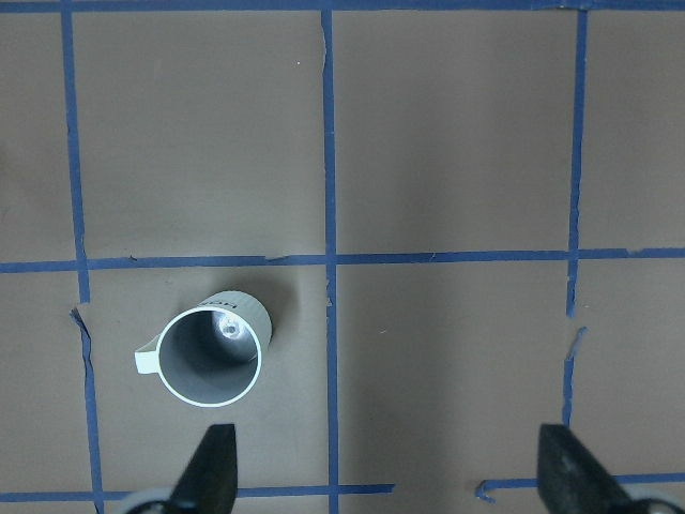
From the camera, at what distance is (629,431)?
515mm

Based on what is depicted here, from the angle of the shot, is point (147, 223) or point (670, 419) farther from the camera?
point (670, 419)

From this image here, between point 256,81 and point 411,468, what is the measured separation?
0.414 metres

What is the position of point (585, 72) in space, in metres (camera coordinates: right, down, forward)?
(0.231, -0.179, 0.475)

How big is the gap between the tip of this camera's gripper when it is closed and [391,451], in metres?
0.377

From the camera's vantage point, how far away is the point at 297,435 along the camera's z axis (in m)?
0.505

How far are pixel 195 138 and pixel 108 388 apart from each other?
0.857 ft

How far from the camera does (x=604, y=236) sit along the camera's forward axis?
0.492m

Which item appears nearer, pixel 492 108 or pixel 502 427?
pixel 492 108

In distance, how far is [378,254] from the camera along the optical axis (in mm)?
488

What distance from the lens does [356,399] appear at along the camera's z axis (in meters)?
0.503

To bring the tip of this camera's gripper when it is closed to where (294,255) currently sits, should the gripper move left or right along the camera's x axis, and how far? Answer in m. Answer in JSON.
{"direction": "left", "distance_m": 0.062}

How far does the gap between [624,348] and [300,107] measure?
40.4 cm

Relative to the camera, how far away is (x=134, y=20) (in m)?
0.458

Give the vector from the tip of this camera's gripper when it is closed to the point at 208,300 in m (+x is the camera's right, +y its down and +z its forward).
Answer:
(-0.134, -0.021, 0.281)

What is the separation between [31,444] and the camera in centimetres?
49.7

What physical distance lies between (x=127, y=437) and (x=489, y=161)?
452 mm

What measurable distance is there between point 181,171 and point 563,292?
393 millimetres

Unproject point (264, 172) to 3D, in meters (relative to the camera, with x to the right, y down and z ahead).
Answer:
(-0.077, -0.083, 0.476)

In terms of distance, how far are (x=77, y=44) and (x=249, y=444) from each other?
419 millimetres

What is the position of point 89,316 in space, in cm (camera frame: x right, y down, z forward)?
(-25.1, 5.6, 48.6)

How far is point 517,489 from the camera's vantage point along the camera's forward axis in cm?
51.8

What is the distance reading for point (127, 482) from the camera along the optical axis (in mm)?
505

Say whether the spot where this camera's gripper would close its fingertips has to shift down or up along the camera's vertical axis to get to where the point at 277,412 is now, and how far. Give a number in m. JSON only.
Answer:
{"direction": "down", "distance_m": 0.098}
